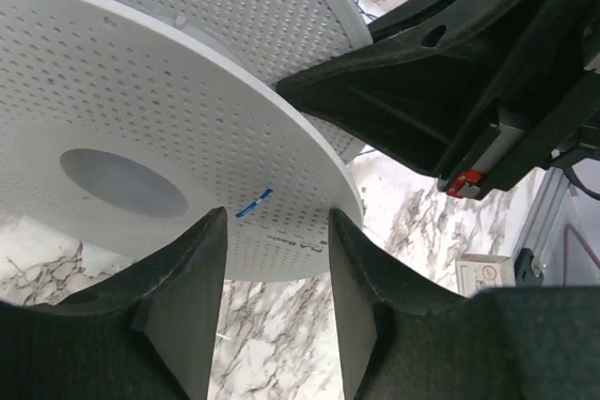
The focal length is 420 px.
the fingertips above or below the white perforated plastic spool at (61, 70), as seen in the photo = below
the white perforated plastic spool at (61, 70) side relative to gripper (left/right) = left
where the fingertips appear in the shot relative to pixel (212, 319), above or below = above
